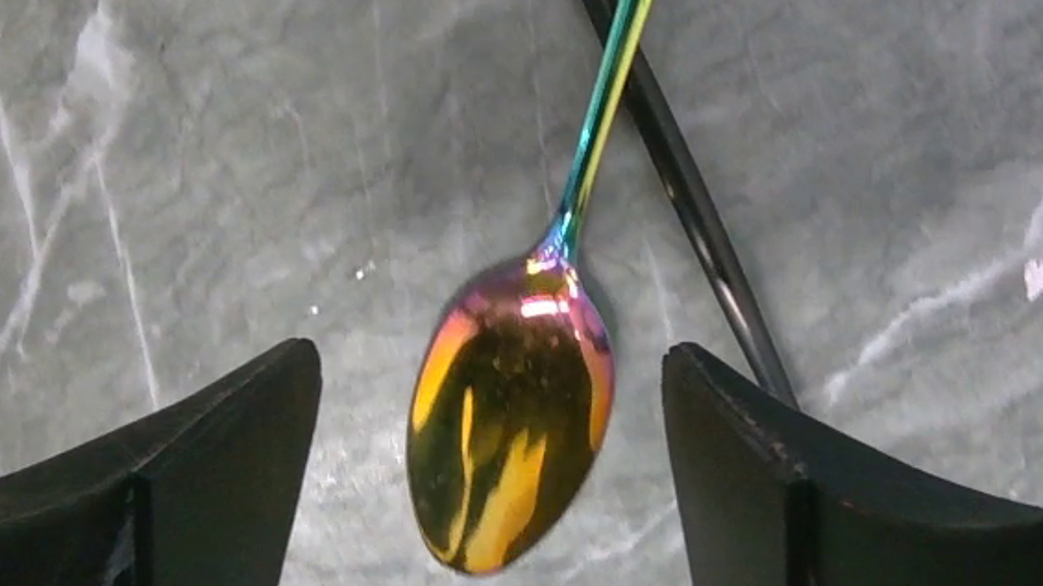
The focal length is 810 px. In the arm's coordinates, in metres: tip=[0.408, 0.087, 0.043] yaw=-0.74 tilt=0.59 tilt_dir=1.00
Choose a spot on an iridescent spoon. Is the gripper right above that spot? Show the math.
Iridescent spoon: at (515, 389)
Spot straight below the gripper: (504, 316)
Gap right in the image ~ 0.003 m
Gap up in the image ~ -0.014 m
Image right, in the arm's axes = (cos(yaw), sin(yaw)) = (cos(-0.74), sin(-0.74)) = (0.738, -0.674)
Image up, in the arm's axes = (-sin(yaw), cos(yaw)) = (0.674, 0.738)
Move = gap right * image right + gap up * image up = 0.003 * (0.738, -0.674) + (-0.014) * (0.674, 0.738) = (-0.007, -0.012) m
Target = tip + move = (0.408, 0.087) + (-0.007, -0.012) = (0.401, 0.075) m
Distance to move = sqrt((-0.007)**2 + (-0.012)**2) = 0.014 m
Lined up (within 0.02 m)? 0.014 < 0.02, so yes
